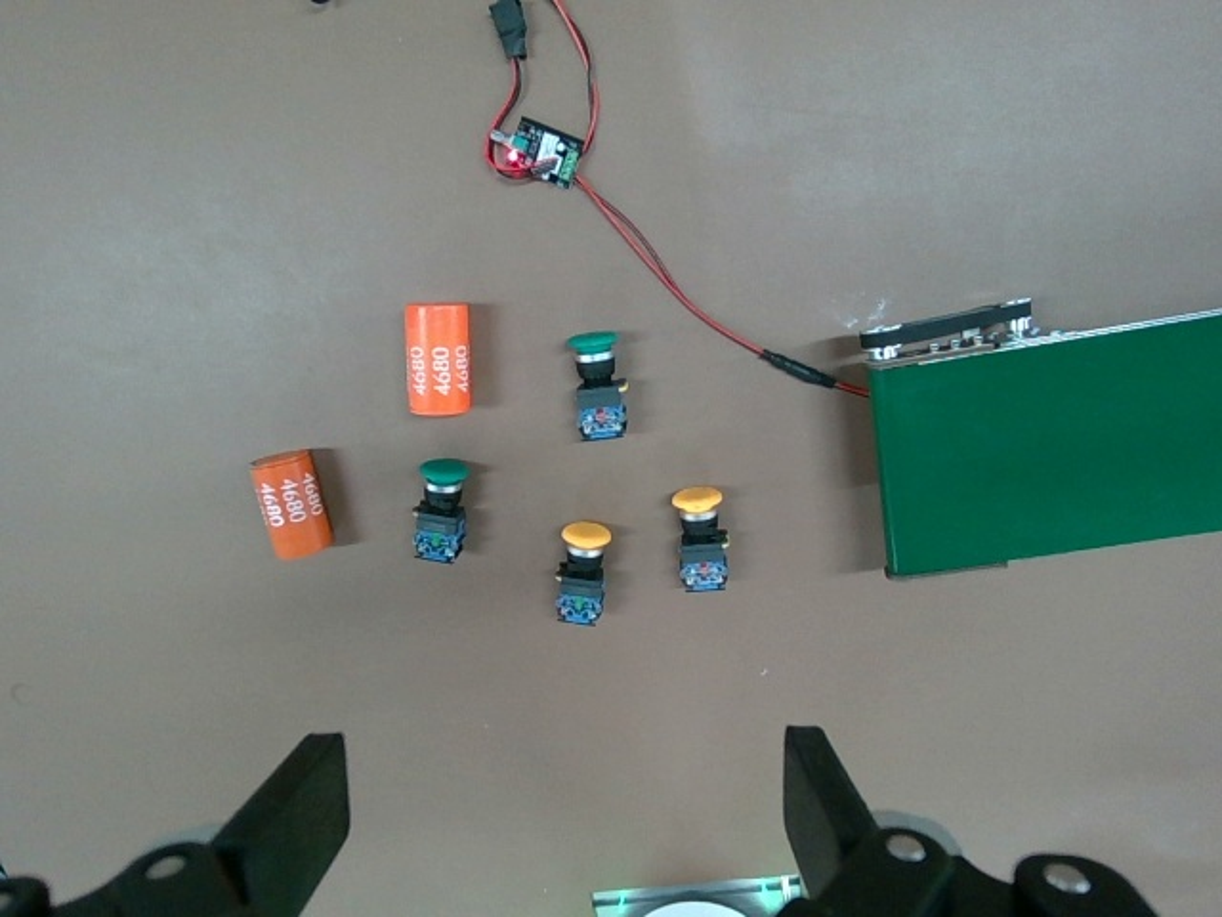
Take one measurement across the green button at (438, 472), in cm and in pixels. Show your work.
Physical span ~ 3.7 cm
Edge pixels: (421, 472), (468, 472)
Span in the image = 468 - 421 = 47 px
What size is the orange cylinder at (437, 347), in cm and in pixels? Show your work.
Physical span ~ 8.1 cm
Edge pixels: (436, 305), (440, 416)
Span in the image = sqrt((440 - 436)**2 + (416 - 305)**2) = 111 px
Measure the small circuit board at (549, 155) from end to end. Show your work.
Physical span ~ 5.1 cm
Edge pixels: (510, 138), (575, 166)
Span in the image = sqrt((575 - 510)**2 + (166 - 138)**2) = 71 px
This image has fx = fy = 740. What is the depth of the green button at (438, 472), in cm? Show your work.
Depth = focal length * physical span / span in the image = 740 * 3.7 / 47 = 58.3 cm
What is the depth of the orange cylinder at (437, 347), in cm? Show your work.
Depth = focal length * physical span / span in the image = 740 * 8.1 / 111 = 54.0 cm
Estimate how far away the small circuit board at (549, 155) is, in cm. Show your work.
Depth = focal length * physical span / span in the image = 740 * 5.1 / 71 = 53.2 cm
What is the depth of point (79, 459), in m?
0.62
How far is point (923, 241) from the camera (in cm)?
53.4
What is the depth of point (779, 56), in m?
0.51
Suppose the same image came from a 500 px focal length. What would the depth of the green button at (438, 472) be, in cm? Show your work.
Depth = focal length * physical span / span in the image = 500 * 3.7 / 47 = 39.4 cm
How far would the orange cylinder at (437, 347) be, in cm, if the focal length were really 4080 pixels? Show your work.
Depth = focal length * physical span / span in the image = 4080 * 8.1 / 111 = 297.7 cm
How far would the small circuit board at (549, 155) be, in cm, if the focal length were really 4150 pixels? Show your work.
Depth = focal length * physical span / span in the image = 4150 * 5.1 / 71 = 298.1 cm
